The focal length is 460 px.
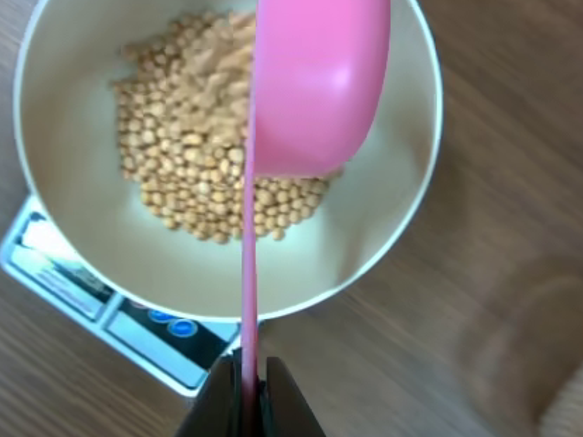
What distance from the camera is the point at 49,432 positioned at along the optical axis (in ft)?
0.934

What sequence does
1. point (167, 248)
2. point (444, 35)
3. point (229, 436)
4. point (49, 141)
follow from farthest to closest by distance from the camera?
point (444, 35), point (167, 248), point (49, 141), point (229, 436)

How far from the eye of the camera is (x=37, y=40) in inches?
6.76

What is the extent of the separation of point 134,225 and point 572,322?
0.271m

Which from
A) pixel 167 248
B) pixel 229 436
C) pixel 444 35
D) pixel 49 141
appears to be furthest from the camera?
pixel 444 35

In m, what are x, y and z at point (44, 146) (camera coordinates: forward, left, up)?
(0.183, 0.105, 0.030)

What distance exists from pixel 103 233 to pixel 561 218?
267mm

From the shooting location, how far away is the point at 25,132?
0.573ft

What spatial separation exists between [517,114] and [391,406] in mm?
197

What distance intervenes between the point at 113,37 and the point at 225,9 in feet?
0.186

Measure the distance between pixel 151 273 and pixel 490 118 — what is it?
22.0 cm

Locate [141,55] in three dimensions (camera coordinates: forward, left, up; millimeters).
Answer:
(220, 75, 82)

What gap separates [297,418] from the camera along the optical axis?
0.220 feet

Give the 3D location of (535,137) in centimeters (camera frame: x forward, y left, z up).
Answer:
(28.9, -14.8, 5.0)

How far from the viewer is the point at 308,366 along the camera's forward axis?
0.291 meters

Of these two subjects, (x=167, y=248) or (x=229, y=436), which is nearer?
(x=229, y=436)

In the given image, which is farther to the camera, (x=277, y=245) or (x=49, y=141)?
(x=277, y=245)

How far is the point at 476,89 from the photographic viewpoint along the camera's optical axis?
0.935 feet

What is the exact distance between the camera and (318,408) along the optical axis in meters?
0.293

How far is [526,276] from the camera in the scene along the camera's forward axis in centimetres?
29.5

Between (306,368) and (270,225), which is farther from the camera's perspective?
(306,368)

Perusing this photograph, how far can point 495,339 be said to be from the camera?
0.296m

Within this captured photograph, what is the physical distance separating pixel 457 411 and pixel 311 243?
160 millimetres
